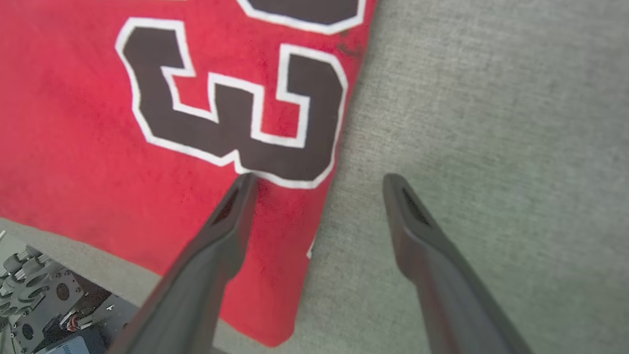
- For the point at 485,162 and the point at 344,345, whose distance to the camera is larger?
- Measured from the camera, the farther of the point at 485,162 and the point at 344,345 is the point at 344,345.
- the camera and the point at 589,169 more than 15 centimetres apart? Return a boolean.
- false
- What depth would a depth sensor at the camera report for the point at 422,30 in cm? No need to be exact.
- In this image, the depth of the point at 422,30 is roughly 11 centimetres.
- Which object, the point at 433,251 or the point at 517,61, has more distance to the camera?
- Between the point at 433,251 and the point at 517,61, the one lying at greater depth is the point at 517,61.
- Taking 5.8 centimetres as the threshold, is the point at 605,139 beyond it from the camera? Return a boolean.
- true
